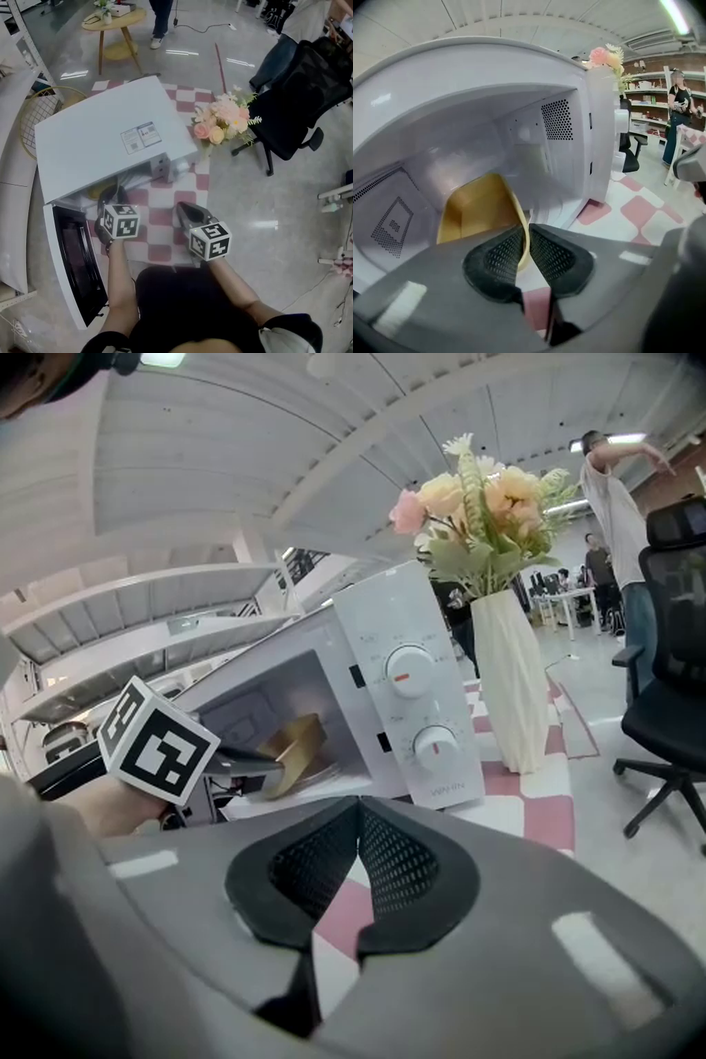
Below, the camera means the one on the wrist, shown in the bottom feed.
real distance the spot at 240,810 to the spot at 266,546 ... 2.830 m.
real distance the spot at 430,767 to the spot at 542,775 ... 0.152 m.
real distance the spot at 545,765 to the spot at 497,791 ... 0.070 m.
farther item, the spot at 497,791 vs the spot at 430,767 ... The spot at 497,791.
